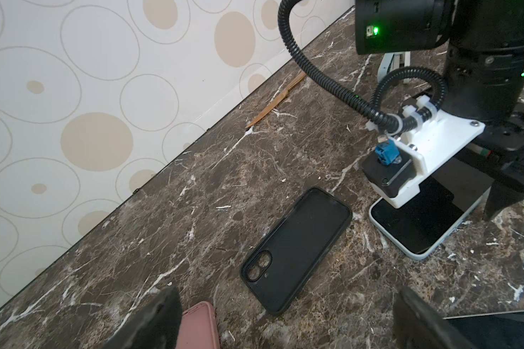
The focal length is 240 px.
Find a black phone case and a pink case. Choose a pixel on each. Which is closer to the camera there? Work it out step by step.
Black phone case: pixel (296, 249), depth ≈ 29.9 cm
Pink case: pixel (198, 341), depth ≈ 26.8 cm
Compare the depths: 26.8 < 29.9
Answer: pink case
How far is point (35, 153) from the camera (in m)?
0.38
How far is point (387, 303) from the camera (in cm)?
23.8
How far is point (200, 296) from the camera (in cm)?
30.1
